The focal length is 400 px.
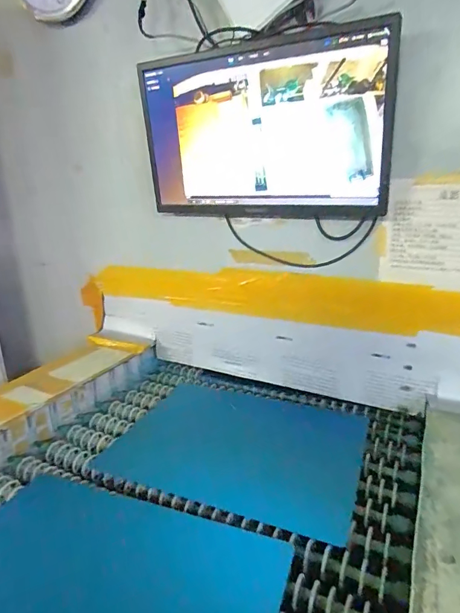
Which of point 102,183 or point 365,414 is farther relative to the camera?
point 102,183

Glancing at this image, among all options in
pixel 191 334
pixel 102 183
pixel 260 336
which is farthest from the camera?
pixel 102 183

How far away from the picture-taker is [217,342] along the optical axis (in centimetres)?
103.8

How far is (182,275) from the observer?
1035 mm

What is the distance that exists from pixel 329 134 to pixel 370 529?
0.654m

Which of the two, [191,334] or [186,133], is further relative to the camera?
[191,334]

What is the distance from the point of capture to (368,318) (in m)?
0.843

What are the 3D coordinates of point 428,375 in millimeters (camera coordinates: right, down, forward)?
(408, 142, 814)

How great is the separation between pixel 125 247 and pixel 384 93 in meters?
1.028

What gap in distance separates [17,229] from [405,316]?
4.223 ft

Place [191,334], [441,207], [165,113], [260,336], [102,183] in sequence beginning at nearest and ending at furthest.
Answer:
1. [441,207]
2. [165,113]
3. [260,336]
4. [191,334]
5. [102,183]

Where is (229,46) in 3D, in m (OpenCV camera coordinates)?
(0.000, -0.496, 0.755)

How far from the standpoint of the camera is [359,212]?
761mm

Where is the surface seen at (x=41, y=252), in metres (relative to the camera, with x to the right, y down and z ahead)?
(-0.678, -0.194, 1.438)

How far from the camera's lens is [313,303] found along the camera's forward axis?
89.0cm

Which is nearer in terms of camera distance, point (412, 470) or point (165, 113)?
point (412, 470)

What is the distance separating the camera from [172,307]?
3.540ft

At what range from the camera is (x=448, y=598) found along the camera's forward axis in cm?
42.3

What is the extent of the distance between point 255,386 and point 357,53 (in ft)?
2.364

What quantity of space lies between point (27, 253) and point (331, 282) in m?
1.118

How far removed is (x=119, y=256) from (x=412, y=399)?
1.074 m

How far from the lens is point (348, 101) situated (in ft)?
2.253

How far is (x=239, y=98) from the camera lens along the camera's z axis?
77.4 cm
